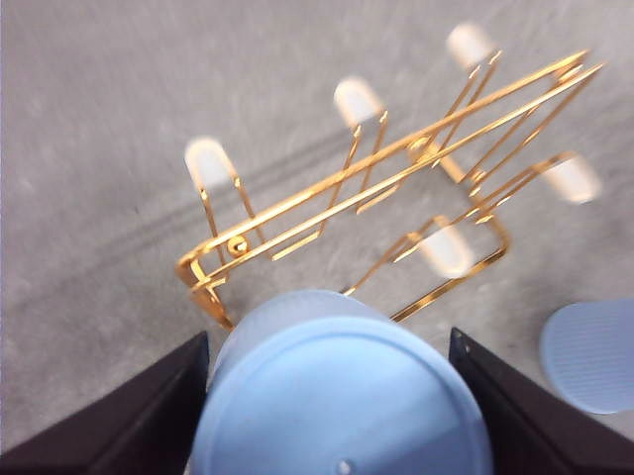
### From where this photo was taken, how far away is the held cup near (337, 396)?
Around 3.5 inches.

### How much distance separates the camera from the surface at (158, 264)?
13.6 inches.

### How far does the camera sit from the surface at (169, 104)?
It's roughly 15.4 inches from the lens.

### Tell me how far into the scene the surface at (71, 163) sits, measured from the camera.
It's 14.4 inches away.

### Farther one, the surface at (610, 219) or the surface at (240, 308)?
The surface at (610, 219) is farther.

